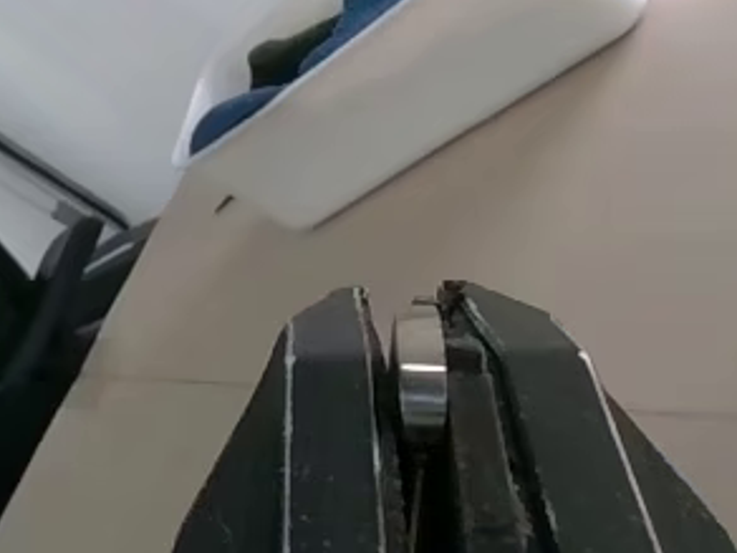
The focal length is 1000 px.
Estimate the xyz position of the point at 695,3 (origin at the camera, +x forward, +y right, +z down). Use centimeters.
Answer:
(45.6, 14.6, -12.3)

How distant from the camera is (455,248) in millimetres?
486

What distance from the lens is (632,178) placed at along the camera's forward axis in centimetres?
42.2

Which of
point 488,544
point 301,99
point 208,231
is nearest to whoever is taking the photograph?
point 488,544

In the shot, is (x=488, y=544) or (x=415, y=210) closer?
(x=488, y=544)

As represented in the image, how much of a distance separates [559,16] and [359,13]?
10.5 centimetres

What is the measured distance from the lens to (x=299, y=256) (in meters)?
0.59

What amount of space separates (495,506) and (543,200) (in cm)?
39.9

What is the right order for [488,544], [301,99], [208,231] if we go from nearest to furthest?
[488,544] < [301,99] < [208,231]

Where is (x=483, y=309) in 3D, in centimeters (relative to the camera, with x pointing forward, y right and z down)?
(8.6, 1.0, 0.3)

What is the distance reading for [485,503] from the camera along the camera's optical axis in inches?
2.62

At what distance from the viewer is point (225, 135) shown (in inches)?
20.56

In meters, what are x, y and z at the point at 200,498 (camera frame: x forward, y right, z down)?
(0.071, -0.012, 0.016)

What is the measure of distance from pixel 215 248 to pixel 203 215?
0.06 meters

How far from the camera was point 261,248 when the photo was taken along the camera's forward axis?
0.63 m

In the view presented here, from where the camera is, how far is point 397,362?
0.250 ft

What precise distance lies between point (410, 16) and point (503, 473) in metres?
0.41

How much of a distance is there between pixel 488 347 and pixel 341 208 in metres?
0.50

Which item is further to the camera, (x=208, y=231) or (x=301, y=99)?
(x=208, y=231)

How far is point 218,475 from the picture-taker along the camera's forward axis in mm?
72

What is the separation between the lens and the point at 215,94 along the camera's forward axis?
1.913ft

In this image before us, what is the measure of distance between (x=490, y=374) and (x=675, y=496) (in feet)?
0.05
